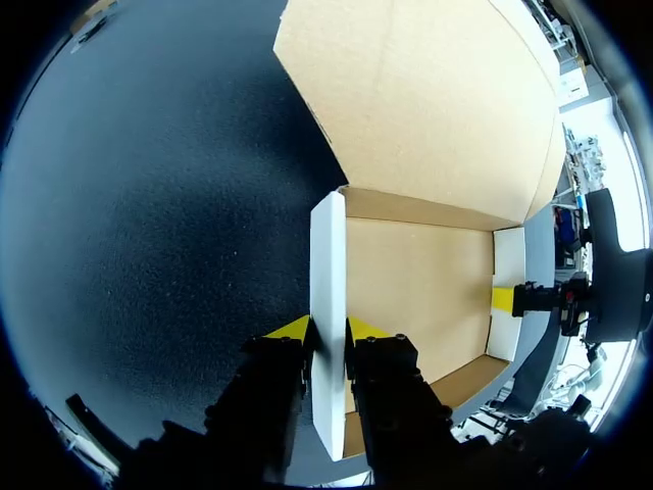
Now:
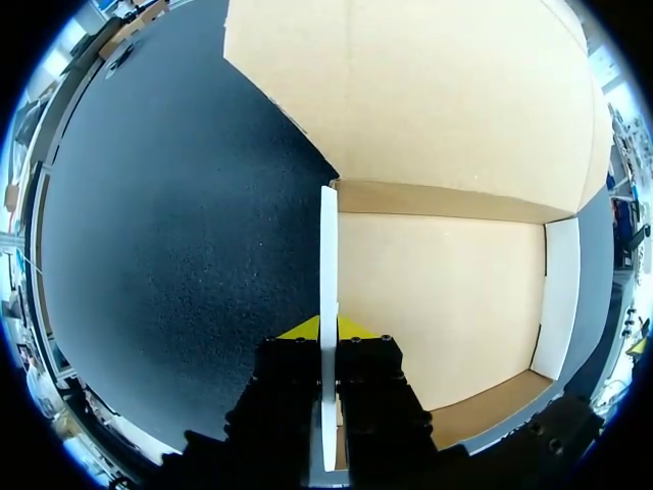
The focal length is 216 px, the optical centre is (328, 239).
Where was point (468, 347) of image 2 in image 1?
[430, 340]
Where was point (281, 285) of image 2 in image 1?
[258, 295]
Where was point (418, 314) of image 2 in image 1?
[387, 315]
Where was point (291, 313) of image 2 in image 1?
[270, 323]
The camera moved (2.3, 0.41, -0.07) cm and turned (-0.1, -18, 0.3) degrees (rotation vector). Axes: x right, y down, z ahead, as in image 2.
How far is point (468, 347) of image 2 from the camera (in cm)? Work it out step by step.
In image 1: (430, 340)
Lens distortion: too large to triangulate
Depth: about 10.6 cm
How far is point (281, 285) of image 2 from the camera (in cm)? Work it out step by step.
In image 1: (258, 295)
Lens distortion: small
Without the rotation = (258, 295) rotated by (0.1, 18, -0.3) degrees = (328, 292)
Parallax in x = 328 - 281 = 47 px
Pixels from centre = 328 - 328 = 0 px
Depth = (focal length * move right - pixels from centre * move ahead) / parallax = (216 * 2.3 - 0 * (-0.07)) / 47 = (496.8 - 0) / 47 = 496.8 / 47 = 10.6 cm
